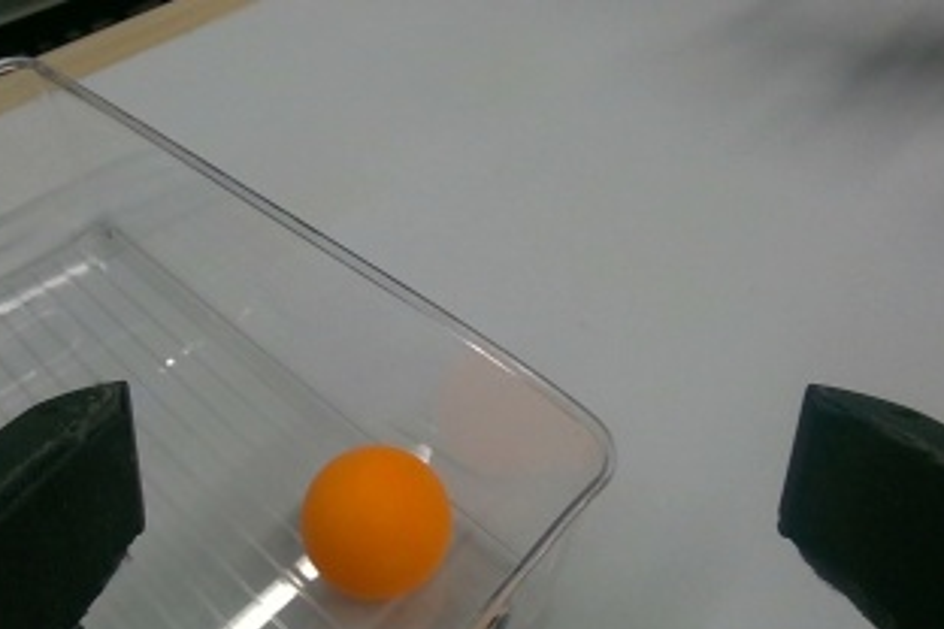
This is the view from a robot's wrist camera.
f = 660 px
Do you know how wide the small orange ball located at (376, 506) is?
Answer: 3.8 cm
I want to know how far the tray located at (16, 258) is from the camera.
Answer: 27.9 cm
